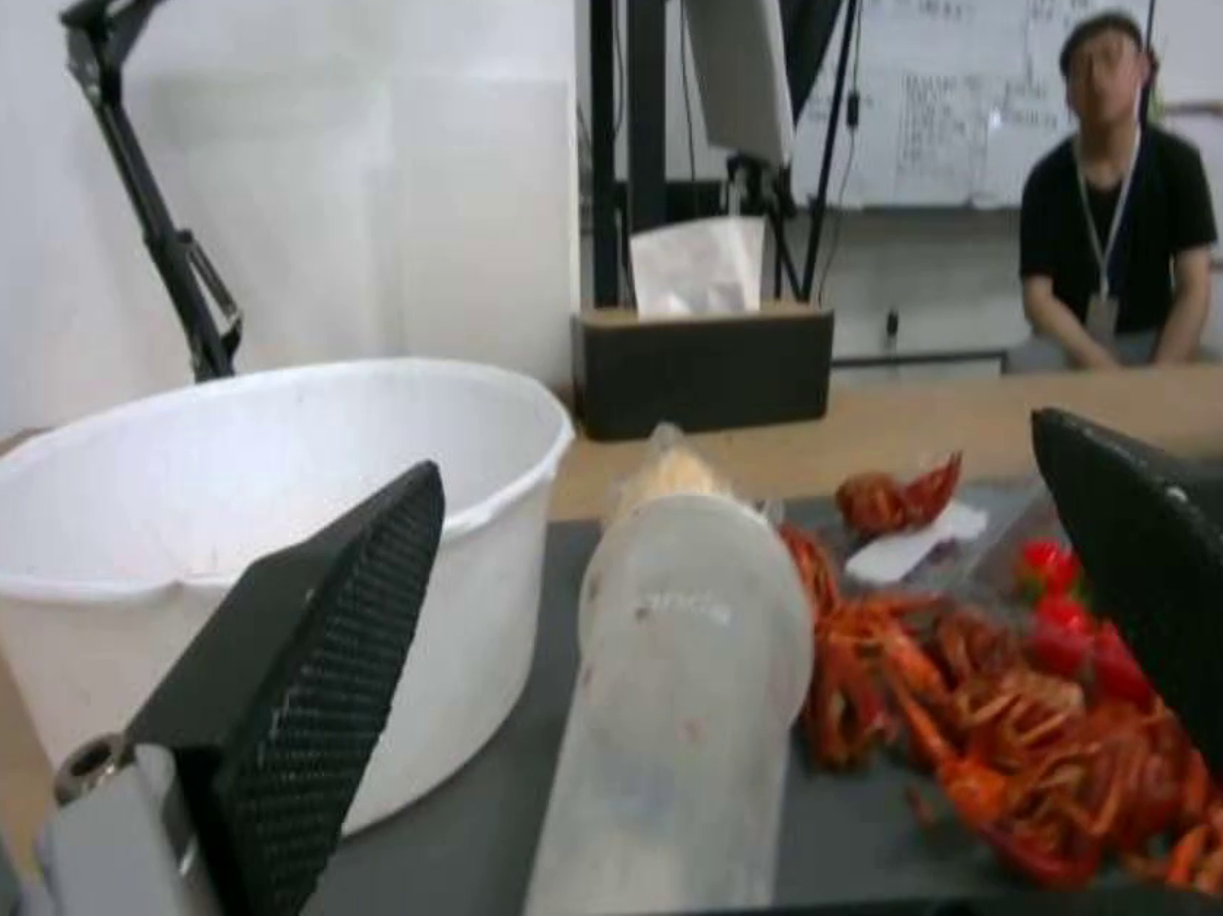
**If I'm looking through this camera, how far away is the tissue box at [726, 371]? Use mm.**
About 646 mm

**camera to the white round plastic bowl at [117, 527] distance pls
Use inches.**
About 12.4 in

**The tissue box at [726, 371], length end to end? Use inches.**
About 9.5 in

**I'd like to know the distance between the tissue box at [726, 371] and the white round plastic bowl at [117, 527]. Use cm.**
About 45.1 cm

